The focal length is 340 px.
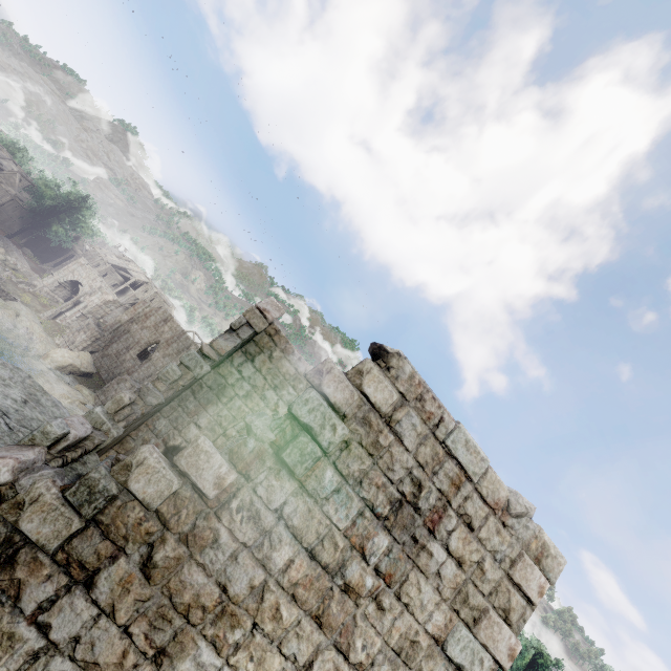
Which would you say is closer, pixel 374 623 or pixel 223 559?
pixel 223 559

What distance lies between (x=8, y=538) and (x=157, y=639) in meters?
1.68

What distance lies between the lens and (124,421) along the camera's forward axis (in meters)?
5.52

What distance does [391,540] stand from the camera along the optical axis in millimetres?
4117

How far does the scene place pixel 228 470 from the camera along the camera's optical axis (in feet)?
11.8

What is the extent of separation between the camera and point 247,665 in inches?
138

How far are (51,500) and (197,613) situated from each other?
1.81m

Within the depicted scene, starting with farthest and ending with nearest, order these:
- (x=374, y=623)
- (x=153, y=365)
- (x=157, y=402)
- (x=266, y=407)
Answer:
1. (x=153, y=365)
2. (x=266, y=407)
3. (x=157, y=402)
4. (x=374, y=623)

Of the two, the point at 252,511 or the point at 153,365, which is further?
the point at 153,365

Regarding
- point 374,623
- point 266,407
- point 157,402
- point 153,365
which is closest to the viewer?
point 374,623

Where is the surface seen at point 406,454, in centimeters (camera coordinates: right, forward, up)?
(91, 430, -153)

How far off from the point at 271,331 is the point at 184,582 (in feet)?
21.8

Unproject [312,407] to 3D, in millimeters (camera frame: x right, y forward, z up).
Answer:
(-264, 3932, -842)

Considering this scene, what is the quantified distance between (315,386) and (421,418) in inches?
60.1

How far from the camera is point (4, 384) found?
447cm

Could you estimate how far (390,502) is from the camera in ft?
13.7

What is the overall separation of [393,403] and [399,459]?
714 mm

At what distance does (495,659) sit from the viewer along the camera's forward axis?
4.33m

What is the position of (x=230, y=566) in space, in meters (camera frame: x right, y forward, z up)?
(-1.12, 3.55, -2.45)

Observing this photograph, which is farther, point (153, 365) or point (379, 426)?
point (153, 365)

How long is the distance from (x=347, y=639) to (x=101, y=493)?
3.14m

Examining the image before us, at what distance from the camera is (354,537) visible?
3.99 meters

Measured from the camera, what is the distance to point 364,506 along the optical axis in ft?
13.3
